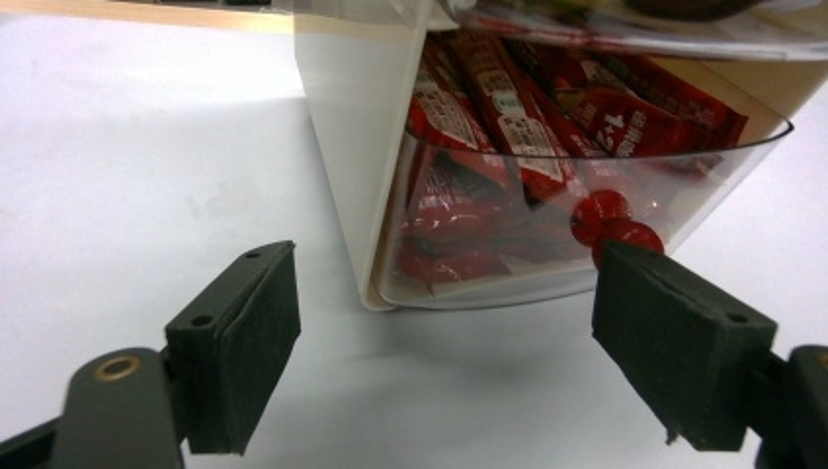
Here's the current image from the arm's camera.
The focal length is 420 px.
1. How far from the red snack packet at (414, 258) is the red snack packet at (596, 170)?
5.4 centimeters
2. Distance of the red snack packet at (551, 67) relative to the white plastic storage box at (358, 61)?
9.0 centimeters
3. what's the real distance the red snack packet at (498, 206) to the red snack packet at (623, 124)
5.7 centimeters
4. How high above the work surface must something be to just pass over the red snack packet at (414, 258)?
4.4 centimeters
